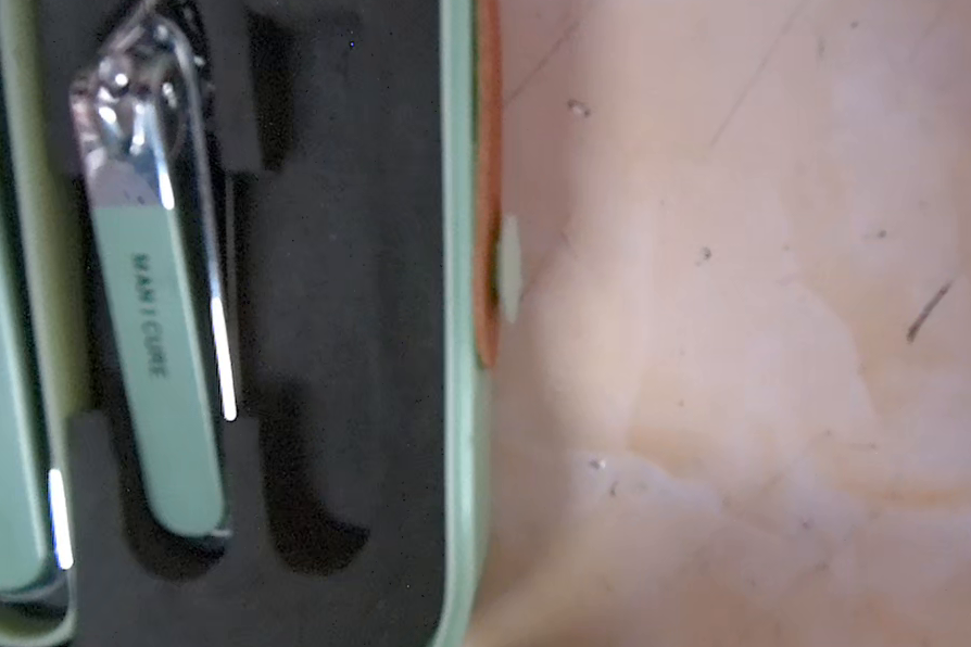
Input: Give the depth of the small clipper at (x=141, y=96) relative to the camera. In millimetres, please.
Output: 81 millimetres
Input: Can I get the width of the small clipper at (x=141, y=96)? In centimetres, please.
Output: 1.4 centimetres
